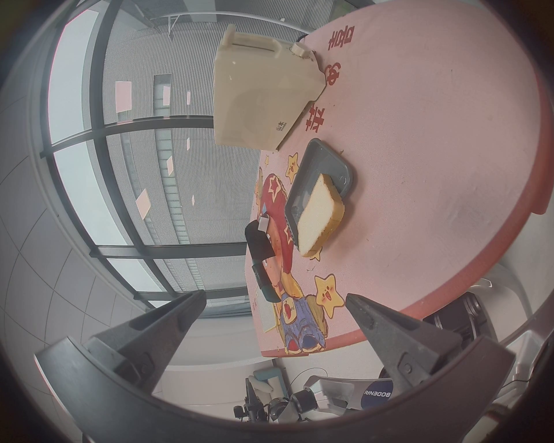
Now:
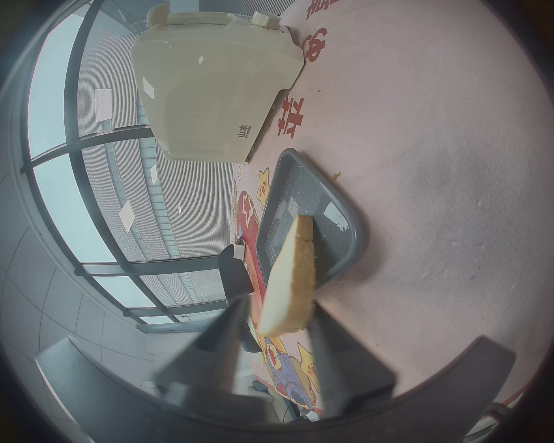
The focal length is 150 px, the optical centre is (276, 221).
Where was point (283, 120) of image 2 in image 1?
[310, 120]
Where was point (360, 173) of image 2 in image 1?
[353, 149]
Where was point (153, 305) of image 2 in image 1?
[164, 290]
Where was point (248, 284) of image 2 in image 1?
[270, 250]
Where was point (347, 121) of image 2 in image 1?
[348, 124]
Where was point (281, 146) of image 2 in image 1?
[308, 137]
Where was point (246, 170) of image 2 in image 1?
[275, 157]
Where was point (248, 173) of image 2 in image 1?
[276, 159]
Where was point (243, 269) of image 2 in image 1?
[266, 239]
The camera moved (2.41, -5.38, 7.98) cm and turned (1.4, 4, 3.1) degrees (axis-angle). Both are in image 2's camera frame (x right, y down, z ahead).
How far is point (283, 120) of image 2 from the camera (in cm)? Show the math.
Match in image 1: (310, 120)
Lens distortion: too large to triangulate
Depth by eye ≈ 15.0 cm
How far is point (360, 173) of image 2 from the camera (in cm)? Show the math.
Match in image 1: (353, 149)
Lens distortion: too large to triangulate
Depth by eye ≈ 7.5 cm
